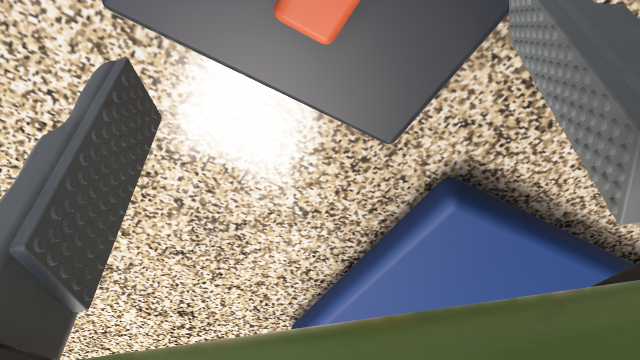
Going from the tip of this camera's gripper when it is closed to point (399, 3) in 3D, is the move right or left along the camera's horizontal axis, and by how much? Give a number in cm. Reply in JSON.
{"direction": "right", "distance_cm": 2.9}

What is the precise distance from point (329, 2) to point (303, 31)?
14 millimetres

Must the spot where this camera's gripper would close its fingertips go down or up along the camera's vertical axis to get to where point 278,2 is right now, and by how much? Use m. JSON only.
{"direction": "up", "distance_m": 0.022}

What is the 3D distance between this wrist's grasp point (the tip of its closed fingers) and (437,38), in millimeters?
66

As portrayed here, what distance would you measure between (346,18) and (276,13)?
0.078 ft

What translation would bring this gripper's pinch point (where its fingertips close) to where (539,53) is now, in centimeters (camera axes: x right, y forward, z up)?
(5.1, -2.7, -0.8)

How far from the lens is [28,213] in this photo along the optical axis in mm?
100

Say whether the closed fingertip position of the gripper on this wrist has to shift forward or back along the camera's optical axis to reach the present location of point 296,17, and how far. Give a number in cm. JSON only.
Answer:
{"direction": "forward", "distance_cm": 2.7}

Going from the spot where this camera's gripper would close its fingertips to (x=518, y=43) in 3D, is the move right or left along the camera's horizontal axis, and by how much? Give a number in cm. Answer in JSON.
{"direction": "right", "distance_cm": 5.2}

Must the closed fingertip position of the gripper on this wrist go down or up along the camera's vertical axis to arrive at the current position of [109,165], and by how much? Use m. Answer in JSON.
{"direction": "down", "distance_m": 0.033}

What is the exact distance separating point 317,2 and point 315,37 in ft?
0.042

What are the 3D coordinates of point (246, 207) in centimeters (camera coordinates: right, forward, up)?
(-4.7, 32.0, -1.8)

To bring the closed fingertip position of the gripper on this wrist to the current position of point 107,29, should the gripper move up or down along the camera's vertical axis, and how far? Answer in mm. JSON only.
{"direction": "up", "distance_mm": 34}

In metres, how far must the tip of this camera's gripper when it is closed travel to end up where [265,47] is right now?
0.053

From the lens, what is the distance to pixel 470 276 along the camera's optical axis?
33.1 cm

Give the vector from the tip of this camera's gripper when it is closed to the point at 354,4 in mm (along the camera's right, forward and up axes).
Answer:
(12, 25, 21)

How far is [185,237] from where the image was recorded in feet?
1.115

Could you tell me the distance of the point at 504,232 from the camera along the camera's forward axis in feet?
0.987

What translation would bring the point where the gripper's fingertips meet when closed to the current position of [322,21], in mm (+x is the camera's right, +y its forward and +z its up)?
(2, 28, 17)

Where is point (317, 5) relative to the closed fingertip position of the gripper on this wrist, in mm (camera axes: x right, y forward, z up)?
(0, 25, 21)
